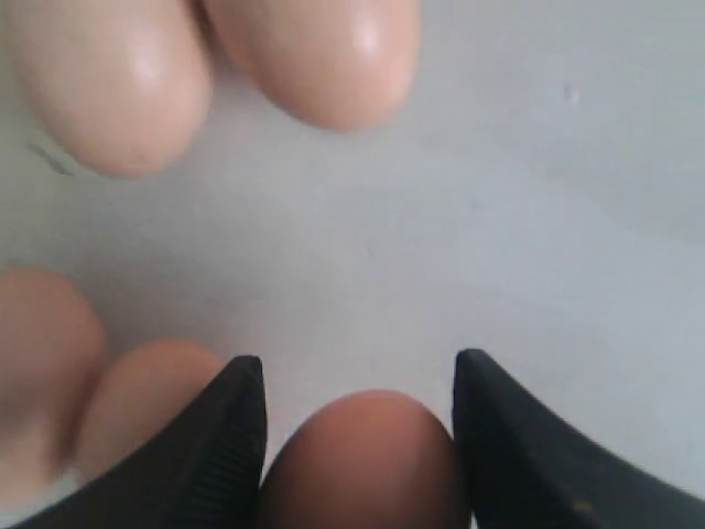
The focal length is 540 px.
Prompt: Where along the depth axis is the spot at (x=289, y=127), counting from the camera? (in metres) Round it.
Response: Roughly 0.15 metres

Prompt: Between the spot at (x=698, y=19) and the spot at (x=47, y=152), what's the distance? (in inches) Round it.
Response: Roughly 7 inches

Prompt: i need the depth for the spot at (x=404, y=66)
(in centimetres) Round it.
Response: Roughly 11 centimetres

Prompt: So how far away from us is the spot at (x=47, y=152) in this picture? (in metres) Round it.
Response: Roughly 0.16 metres

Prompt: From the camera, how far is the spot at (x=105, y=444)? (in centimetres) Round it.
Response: Roughly 12 centimetres

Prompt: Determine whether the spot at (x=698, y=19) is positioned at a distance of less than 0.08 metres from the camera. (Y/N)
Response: N

